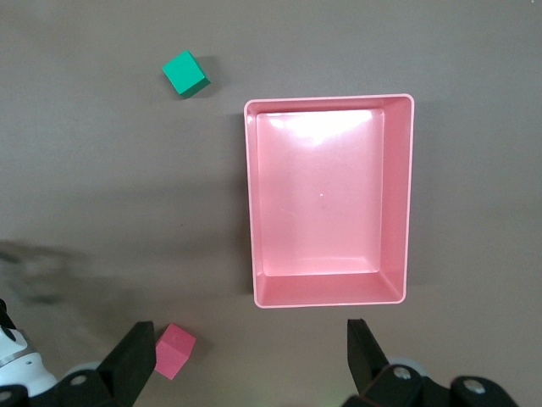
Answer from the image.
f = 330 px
[request] distance the pink bin at (330, 101) and the spot at (66, 13)
Answer in cm.
[reply] Best guess: 45.5 cm.
[request] What's the length of the vector from the spot at (95, 241) to the spot at (272, 317)? Answer in cm.
[reply] approx 36.7 cm
[request] What is the distance between the camera and the pink bin at (330, 101)? Answer in cm.
[reply] Its depth is about 47.5 cm.
[request] the camera and the spot at (439, 309) less than 120 cm apart? Return a boolean.
[reply] true
[request] Please tell me the depth of the spot at (404, 337) as seen from the camera. Answer in cm.
[reply] The depth is 64.4 cm.
[request] Give me the depth of the spot at (425, 197). Answer in cm.
[reply] Roughly 58.5 cm.
[request] What's the spatial distance between the spot at (246, 225) and the spot at (404, 337)? Answer in cm.
[reply] Estimated: 38.2 cm.
